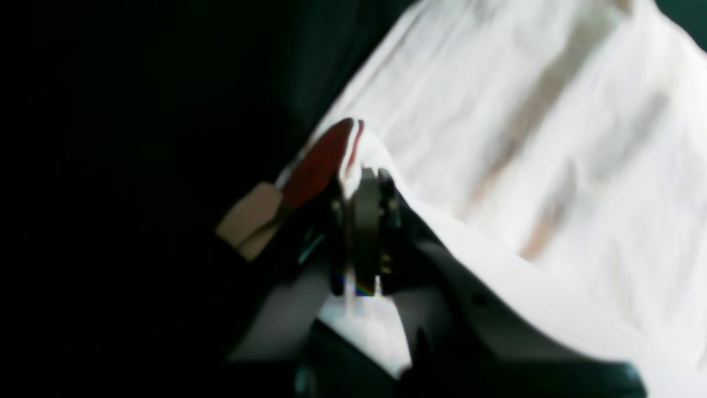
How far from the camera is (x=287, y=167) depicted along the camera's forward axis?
0.558ft

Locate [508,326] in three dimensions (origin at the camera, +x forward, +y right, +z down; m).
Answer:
(0.056, 0.028, 0.023)

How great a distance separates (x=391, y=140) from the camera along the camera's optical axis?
18.0cm

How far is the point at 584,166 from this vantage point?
18.9 centimetres

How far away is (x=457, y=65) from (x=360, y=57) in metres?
0.064

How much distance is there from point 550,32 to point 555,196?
0.120m

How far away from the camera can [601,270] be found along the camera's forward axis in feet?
0.570

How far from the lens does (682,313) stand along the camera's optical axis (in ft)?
0.566

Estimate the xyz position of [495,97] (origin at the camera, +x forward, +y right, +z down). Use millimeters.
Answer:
(194, 88, -68)

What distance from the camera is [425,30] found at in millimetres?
193

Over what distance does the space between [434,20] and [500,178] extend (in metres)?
0.110

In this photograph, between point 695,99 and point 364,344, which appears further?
point 695,99

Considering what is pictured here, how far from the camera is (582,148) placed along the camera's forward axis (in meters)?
0.191

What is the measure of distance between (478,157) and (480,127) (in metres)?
0.020

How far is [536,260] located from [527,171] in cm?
5.4

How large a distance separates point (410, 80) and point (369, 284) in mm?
140

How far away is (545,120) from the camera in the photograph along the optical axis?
194mm

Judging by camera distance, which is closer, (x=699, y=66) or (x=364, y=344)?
(x=364, y=344)

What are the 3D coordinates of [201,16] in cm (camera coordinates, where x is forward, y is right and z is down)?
(16.4, -8.7, -10.2)

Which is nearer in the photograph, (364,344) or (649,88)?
(364,344)

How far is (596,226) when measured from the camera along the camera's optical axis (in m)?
0.180
